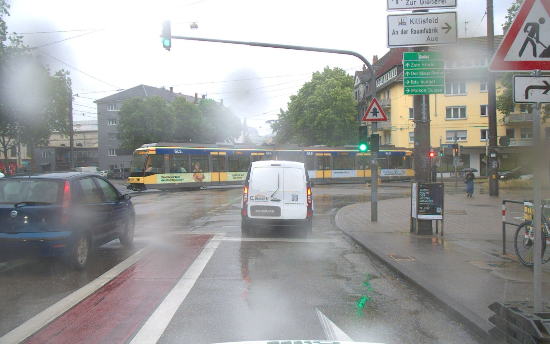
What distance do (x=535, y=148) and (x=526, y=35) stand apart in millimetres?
57123

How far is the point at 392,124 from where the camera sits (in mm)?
11882

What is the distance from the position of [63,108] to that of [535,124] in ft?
223

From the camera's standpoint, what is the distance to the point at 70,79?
76.5 m

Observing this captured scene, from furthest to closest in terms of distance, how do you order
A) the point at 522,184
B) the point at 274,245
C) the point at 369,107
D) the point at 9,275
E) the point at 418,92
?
the point at 522,184, the point at 369,107, the point at 418,92, the point at 274,245, the point at 9,275

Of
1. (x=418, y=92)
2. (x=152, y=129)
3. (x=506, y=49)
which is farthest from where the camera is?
(x=152, y=129)

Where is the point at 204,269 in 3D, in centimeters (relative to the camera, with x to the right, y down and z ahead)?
(-119, 152, 741)

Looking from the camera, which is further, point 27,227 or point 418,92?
point 418,92

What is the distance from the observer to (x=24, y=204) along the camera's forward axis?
6604mm

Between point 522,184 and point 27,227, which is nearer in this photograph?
point 27,227

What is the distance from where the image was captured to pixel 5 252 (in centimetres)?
645

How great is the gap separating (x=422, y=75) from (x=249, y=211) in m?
5.33

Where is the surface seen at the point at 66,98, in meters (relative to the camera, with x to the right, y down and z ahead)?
(-34.74, -10.96, 75.59)

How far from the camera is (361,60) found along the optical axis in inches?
468

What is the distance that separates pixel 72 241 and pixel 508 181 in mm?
33669

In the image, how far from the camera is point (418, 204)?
460 inches

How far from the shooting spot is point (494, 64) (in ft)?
12.5

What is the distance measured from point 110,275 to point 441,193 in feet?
26.8

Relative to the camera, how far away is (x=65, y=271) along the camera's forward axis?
6711mm

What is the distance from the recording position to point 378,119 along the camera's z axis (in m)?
14.8

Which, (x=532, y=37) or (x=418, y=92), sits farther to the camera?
(x=418, y=92)

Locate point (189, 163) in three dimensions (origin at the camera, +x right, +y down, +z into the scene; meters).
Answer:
(-6.47, -0.40, 33.11)

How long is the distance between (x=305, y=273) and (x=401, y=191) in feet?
10.8
